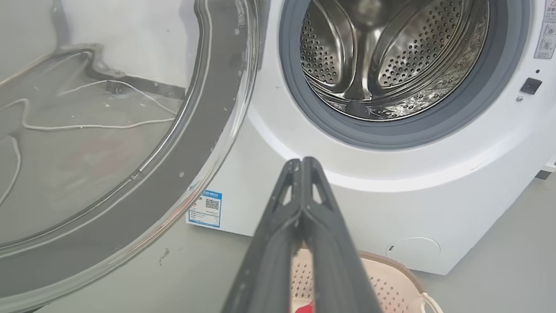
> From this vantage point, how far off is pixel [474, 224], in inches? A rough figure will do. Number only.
21
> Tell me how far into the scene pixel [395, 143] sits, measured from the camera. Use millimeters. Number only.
480
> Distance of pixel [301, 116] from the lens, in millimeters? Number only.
482
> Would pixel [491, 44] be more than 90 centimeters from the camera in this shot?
no
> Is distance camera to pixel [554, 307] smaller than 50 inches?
yes
